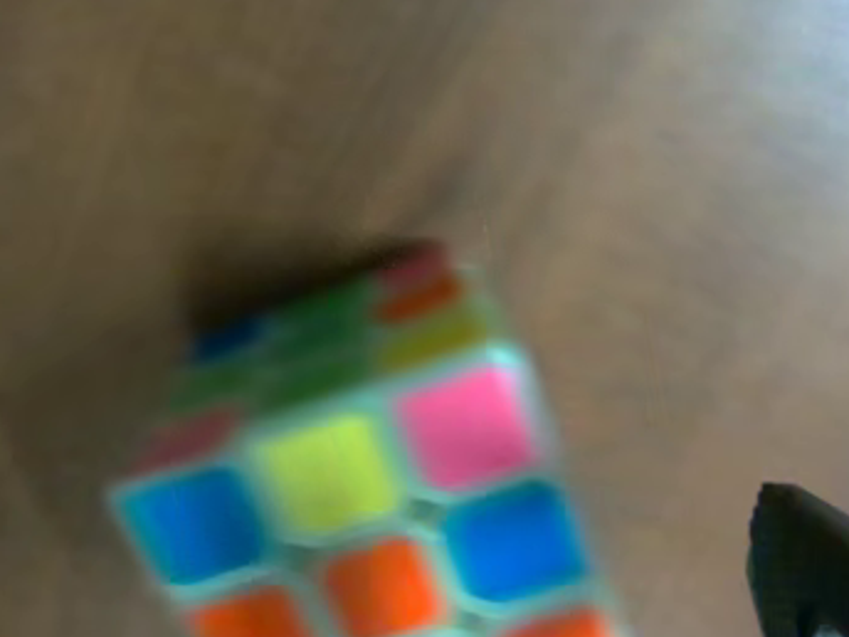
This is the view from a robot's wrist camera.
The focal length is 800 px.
Quick one: lateral offset from the jaws to the colour cube seen at column 341, row 502 (mm)? Leave out the unit. Positive means right.
3

Say the depth of the colour cube seen at column 341, row 502. Answer in mm. Leave out the unit.
104

